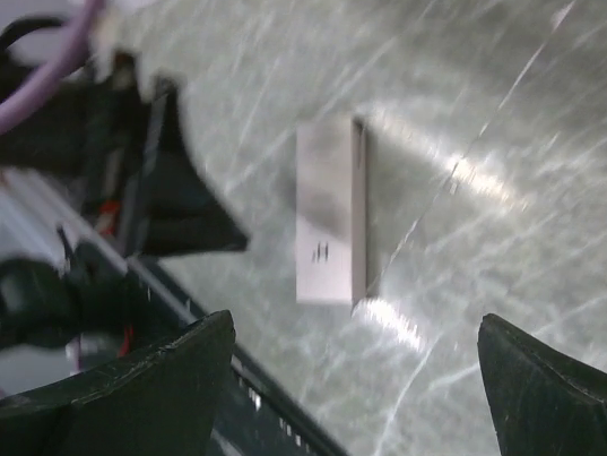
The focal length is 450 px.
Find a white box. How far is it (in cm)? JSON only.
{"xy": [330, 145], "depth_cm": 40.5}
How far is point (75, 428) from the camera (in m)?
0.07
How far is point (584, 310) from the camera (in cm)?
34.6
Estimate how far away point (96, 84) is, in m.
0.23
